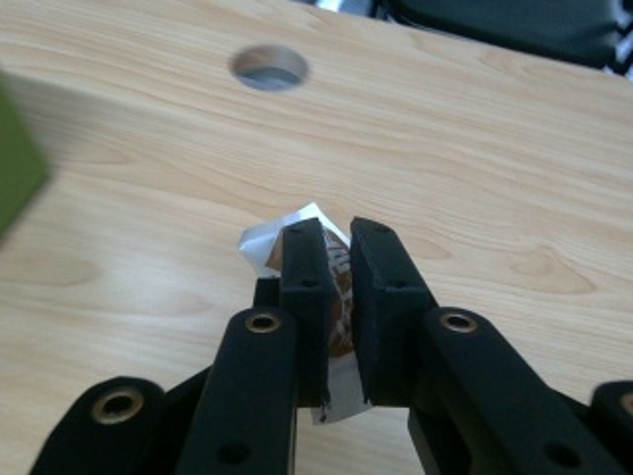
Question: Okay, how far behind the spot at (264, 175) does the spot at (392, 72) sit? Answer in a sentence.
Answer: The additional distance from the camera to the spot at (392, 72), beyond the spot at (264, 175), is 6 centimetres.

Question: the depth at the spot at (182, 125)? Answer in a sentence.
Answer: The range from the camera to the spot at (182, 125) is 23 centimetres.

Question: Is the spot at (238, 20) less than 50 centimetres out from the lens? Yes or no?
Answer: yes

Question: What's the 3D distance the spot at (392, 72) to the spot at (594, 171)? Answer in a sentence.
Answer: The distance from the spot at (392, 72) to the spot at (594, 171) is 13 centimetres.

